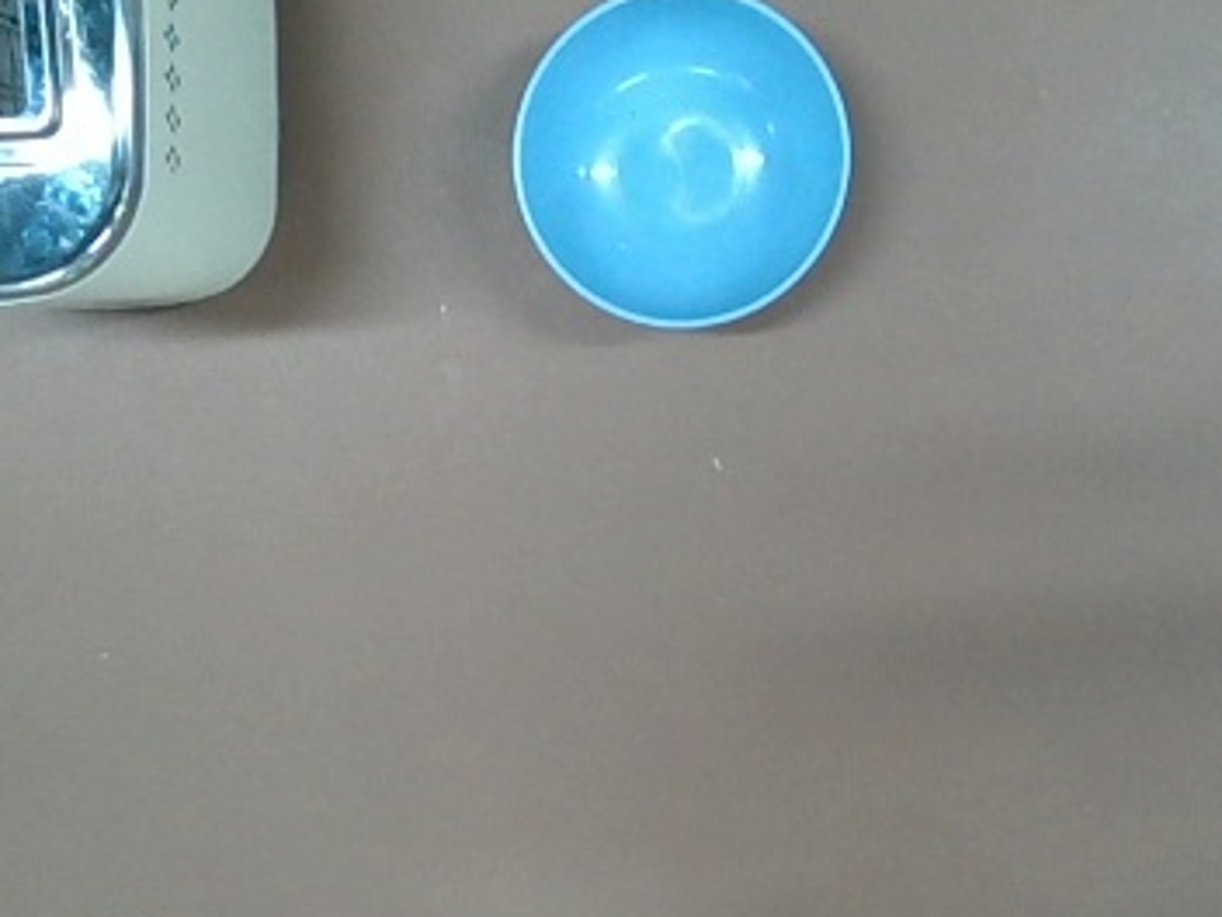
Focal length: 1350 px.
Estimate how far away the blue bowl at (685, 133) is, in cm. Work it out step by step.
Actual size ≈ 13.6 cm
Opposite edges: (515, 156), (848, 156)
Apparent size = 848 - 515 = 333 px
Distance = focal length * actual size / apparent size = 1350 * 13.6 / 333 = 55.1 cm
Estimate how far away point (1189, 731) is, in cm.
60.4
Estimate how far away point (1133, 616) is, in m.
0.599
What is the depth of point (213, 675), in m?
0.612
